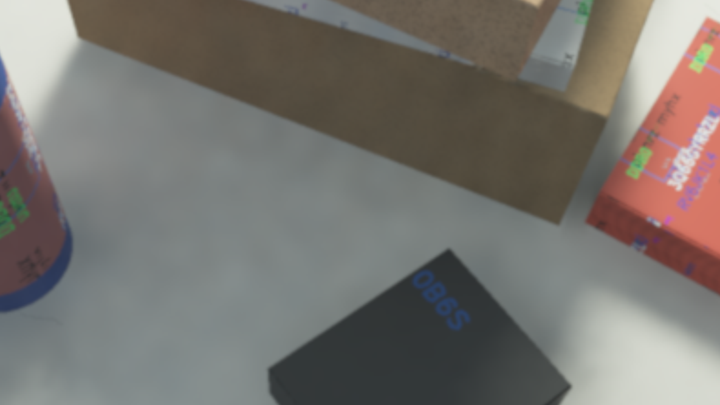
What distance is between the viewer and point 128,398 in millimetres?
389

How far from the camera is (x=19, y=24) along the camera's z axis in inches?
19.02

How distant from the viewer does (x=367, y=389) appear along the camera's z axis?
0.368m

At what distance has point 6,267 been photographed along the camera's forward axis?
14.92 inches

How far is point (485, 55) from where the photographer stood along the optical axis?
35.8cm

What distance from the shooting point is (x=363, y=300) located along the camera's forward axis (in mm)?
417

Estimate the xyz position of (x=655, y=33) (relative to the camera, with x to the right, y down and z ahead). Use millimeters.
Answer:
(146, -83, 503)

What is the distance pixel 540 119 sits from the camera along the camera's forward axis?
1.279ft

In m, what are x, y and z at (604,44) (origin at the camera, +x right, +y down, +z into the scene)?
(0.094, -0.060, 0.392)

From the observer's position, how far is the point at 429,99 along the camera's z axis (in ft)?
1.339

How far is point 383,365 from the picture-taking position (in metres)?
0.373
